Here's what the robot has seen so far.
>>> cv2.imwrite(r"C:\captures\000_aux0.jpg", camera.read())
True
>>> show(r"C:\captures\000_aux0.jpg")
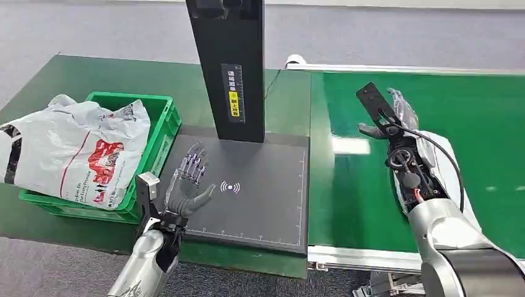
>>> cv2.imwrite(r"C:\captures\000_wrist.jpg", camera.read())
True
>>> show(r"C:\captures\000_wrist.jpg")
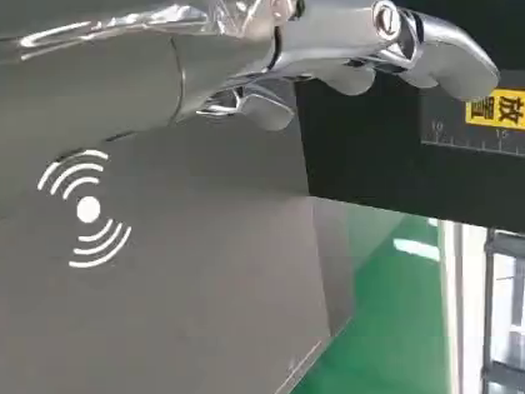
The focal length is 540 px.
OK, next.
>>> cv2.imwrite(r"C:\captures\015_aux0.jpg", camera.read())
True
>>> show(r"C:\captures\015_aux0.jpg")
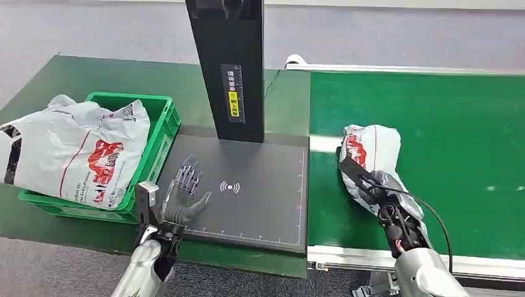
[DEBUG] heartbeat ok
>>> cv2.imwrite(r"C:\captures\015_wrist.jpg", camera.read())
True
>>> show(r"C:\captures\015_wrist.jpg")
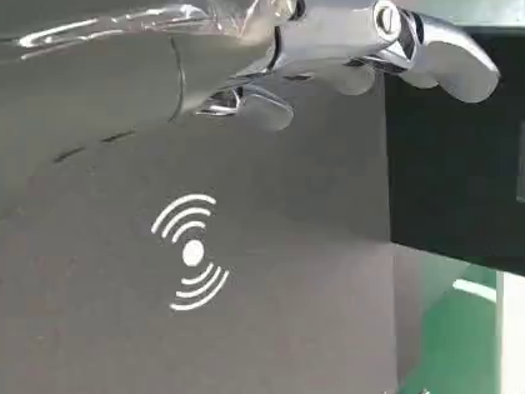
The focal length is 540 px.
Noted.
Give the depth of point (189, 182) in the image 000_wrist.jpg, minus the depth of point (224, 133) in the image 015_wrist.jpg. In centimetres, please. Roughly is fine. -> 5 centimetres
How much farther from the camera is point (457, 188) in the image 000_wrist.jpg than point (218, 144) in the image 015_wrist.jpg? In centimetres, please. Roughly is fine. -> 6 centimetres
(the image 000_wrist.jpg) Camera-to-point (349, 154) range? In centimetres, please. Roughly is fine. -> ~35 centimetres
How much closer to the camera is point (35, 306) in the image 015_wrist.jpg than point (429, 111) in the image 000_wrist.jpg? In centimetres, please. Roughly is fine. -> 11 centimetres
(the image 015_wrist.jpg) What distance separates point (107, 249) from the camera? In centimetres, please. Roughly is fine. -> ~21 centimetres
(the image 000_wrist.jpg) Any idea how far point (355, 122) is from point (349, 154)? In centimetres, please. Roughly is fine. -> ~2 centimetres
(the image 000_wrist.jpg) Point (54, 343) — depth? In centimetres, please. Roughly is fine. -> ~24 centimetres
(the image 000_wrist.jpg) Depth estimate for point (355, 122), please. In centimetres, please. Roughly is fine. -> ~33 centimetres
